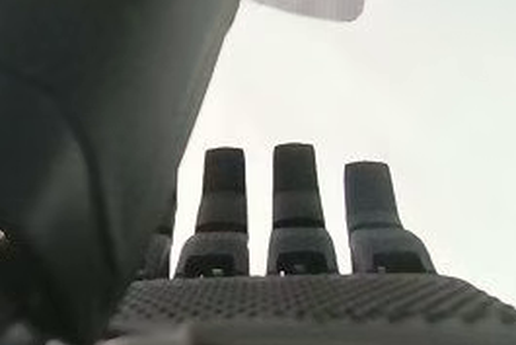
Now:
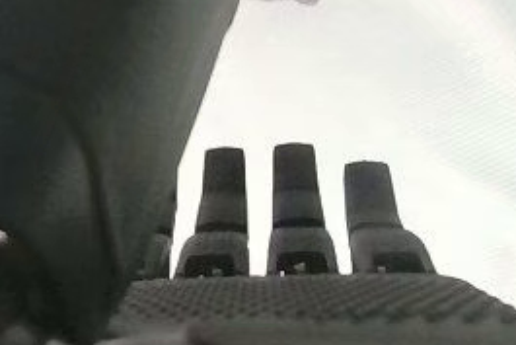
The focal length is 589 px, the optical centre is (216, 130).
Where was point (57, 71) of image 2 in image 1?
on the gripper
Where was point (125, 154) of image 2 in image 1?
on the gripper
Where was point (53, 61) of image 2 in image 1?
on the gripper
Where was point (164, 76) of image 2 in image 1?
on the gripper
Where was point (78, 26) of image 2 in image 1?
on the gripper
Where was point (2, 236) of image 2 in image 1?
on the gripper
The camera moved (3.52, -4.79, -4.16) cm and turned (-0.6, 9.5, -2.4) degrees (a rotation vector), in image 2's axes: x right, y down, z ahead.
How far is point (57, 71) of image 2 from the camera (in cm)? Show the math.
Match in image 1: it moves with the camera, so can't triangulate
Depth by eye ≈ 5.3 cm
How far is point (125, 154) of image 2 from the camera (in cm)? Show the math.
Match in image 1: it moves with the camera, so can't triangulate
Depth by eye ≈ 6.0 cm
